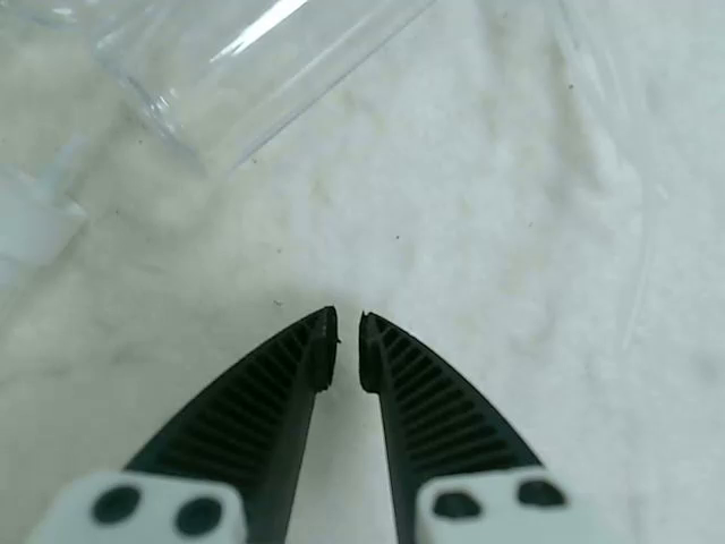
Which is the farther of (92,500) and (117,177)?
(117,177)

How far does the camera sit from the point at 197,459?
0.085 meters

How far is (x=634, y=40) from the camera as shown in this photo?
0.161 m

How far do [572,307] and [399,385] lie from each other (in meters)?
0.073

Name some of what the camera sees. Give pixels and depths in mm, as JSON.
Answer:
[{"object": "white table", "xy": [476, 215], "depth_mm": 158}]

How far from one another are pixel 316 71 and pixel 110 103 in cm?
6.6

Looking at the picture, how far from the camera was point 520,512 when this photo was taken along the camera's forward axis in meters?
0.073

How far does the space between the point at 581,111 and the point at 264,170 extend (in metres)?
0.100

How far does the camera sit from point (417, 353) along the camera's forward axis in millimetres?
118

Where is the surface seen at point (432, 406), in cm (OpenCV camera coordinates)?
(1.1, 2.6, 10.0)

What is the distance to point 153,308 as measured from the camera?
0.153 metres

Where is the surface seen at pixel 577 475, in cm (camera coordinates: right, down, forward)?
(6.0, 6.0, 15.3)

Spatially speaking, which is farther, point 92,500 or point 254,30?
point 254,30

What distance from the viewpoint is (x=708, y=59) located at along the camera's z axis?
0.161 meters

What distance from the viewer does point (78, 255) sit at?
0.510 ft

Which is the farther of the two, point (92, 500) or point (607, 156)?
point (607, 156)

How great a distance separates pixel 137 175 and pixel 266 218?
0.043 metres

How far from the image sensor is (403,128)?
0.160 m
